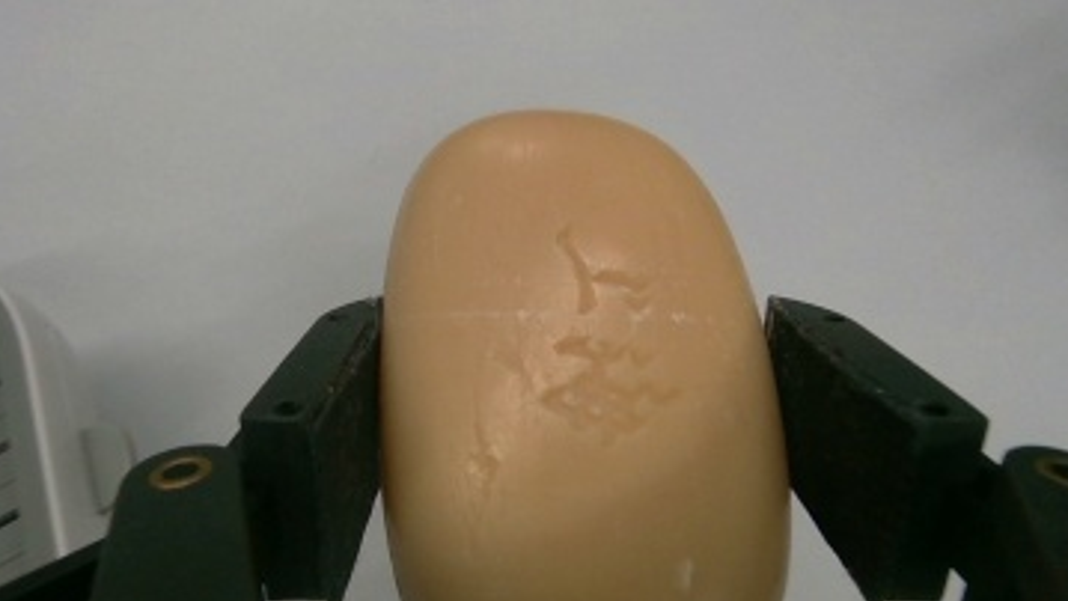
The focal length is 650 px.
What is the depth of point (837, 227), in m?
0.235
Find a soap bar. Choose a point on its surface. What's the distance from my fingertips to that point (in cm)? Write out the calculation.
Where the fingertips would meet: at (564, 349), depth ≈ 11.4 cm
Soap bar: at (584, 483), depth ≈ 7.5 cm
Forward = object depth - fingertip depth = 7.5 - 11.4 = -3.9 cm
Right of the fingertips ≈ -0.1 cm
Down from the fingertips ≈ 1.3 cm
Straight-line distance = √(forward² + right² + down²) = √((-3.9)² + (-0.1)² + 1.3²) = 4.1 cm
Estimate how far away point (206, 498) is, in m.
0.062
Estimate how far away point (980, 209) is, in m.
0.243
